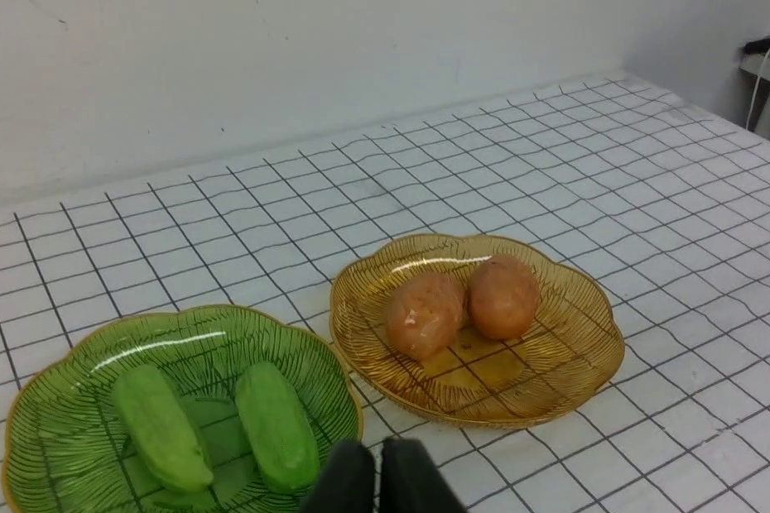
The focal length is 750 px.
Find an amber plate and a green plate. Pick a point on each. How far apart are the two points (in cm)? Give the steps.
Amber plate: pixel (512, 383), depth ≈ 63.2 cm
Green plate: pixel (89, 501), depth ≈ 52.2 cm
Gap across the image ≈ 32.4 cm
Depth gap = 63.2 - 52.2 = 11.0 cm
Straight-line distance = √(gap across the image² + depth gap²) = √(32.4² + 11.0²) = 34.2 cm
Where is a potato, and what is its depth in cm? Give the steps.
Position in the image: (424, 313)
Opposite edges: (392, 298), (457, 330)
Size in the image = √((457 - 392)² + (330 - 298)²) = 72 px
Physical size ≈ 6.1 cm
Distance = focal length · physical size / size in the image = 750 · 6.1 / 72 = 63.5 cm
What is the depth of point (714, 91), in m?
1.328
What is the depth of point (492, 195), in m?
0.871
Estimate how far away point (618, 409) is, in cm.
61.6
